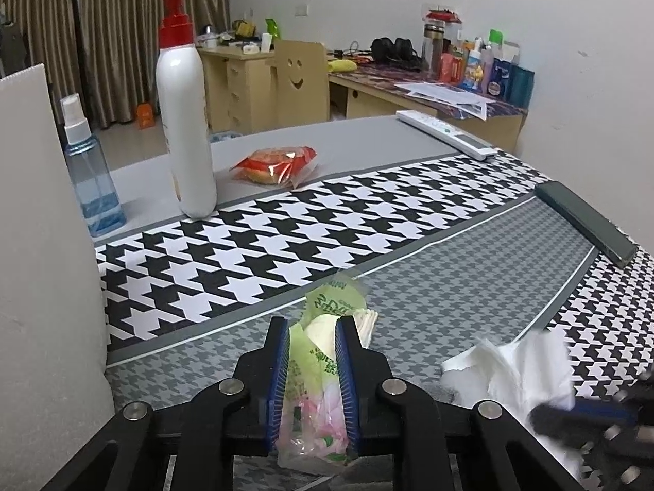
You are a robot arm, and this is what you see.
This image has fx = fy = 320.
between the tall white pump bottle located at [184, 116] and the remote located at [447, 134] which is further from camera
Return JSON. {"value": "remote"}
Which is closest to the camera between the tissue located at [515, 363] and the blue spray bottle located at [90, 174]? Return JSON. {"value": "tissue"}
Depth to the red snack packet located at [276, 165], please. (Unit: cm) Return JSON. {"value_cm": 30.3}
